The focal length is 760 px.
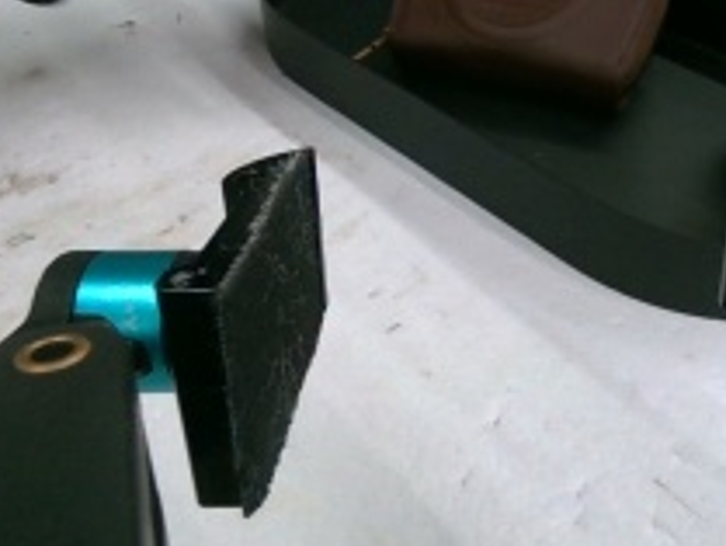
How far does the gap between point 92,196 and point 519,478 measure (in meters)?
0.175

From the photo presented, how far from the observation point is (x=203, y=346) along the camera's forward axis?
0.079 m

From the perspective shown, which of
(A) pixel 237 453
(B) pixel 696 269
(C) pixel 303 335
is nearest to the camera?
(A) pixel 237 453

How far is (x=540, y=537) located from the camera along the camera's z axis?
175mm

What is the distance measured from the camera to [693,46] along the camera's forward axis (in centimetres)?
31.6

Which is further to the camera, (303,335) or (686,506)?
(686,506)

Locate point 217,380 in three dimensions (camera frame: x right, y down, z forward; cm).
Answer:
(-1.4, 1.1, 8.0)

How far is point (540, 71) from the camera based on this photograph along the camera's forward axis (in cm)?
28.2

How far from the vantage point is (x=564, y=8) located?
0.940ft

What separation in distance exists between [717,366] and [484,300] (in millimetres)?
70

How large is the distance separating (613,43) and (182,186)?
0.167m

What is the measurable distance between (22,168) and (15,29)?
0.365ft

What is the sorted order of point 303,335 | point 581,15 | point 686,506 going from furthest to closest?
point 581,15
point 686,506
point 303,335

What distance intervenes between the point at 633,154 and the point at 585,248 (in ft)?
0.225

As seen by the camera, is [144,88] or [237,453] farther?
[144,88]

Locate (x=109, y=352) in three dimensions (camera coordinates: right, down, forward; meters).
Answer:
(-0.023, 0.007, 0.075)

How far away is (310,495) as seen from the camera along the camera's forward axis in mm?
188

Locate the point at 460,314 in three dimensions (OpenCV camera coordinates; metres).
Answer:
(0.030, 0.012, 0.224)

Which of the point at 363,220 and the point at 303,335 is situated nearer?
the point at 303,335

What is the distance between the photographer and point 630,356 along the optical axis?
8.24 inches

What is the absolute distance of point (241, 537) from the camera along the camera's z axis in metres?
0.182

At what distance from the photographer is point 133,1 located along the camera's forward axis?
1.239 ft

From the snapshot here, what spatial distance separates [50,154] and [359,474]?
0.584ft
